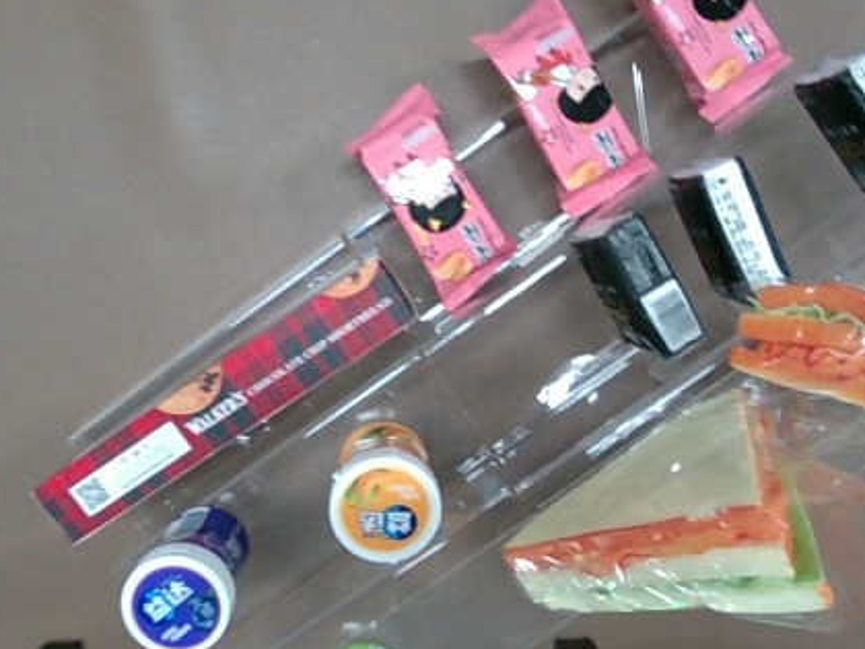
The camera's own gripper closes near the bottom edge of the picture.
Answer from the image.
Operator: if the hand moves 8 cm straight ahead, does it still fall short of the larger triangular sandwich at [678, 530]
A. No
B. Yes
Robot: B. Yes
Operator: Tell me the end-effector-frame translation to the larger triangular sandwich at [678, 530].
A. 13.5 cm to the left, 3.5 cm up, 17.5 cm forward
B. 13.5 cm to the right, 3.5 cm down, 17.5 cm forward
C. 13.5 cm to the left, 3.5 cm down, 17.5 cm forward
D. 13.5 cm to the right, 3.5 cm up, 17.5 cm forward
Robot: B. 13.5 cm to the right, 3.5 cm down, 17.5 cm forward
